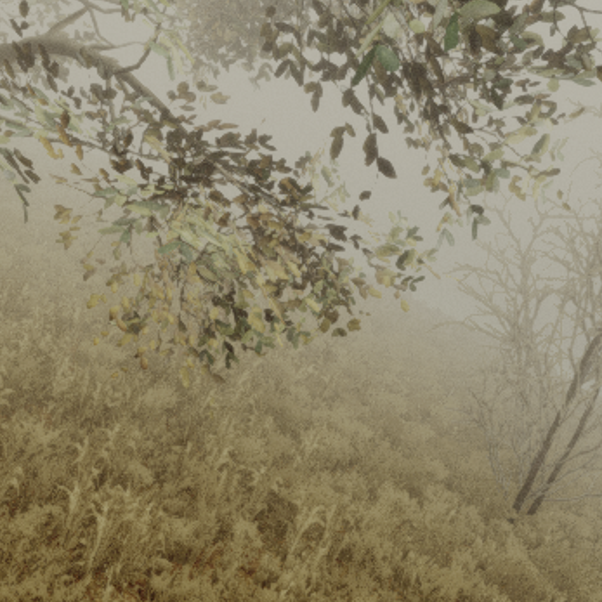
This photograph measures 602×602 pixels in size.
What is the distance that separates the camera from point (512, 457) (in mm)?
11459

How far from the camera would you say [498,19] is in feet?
10.5

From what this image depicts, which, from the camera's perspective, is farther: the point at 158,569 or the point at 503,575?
the point at 503,575

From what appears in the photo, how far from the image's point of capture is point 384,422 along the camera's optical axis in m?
10.2

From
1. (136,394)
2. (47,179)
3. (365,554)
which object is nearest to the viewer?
(365,554)

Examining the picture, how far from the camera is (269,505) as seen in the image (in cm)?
684

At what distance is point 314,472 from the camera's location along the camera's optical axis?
314 inches

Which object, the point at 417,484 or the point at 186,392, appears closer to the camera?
the point at 186,392

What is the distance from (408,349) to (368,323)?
171 cm

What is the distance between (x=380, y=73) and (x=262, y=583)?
191 inches

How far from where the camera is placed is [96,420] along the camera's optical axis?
670cm

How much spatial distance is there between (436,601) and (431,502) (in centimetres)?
217

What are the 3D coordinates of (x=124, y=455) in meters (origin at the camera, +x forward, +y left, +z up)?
(5.89, 1.85, -1.59)

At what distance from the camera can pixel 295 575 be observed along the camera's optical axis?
18.7ft

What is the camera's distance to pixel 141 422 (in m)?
7.16

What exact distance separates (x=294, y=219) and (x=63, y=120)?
2771 millimetres

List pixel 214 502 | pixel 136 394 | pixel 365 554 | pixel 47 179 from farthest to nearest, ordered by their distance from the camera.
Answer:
pixel 47 179 → pixel 136 394 → pixel 365 554 → pixel 214 502

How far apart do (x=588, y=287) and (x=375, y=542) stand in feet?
16.9

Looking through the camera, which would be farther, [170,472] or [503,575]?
[503,575]

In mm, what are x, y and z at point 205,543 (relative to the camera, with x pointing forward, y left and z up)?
(5840, 978, -2455)

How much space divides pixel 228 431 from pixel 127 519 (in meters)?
2.40

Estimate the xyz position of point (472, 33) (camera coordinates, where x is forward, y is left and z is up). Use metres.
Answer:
(3.38, -1.07, 1.68)

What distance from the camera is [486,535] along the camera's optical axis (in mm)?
8561
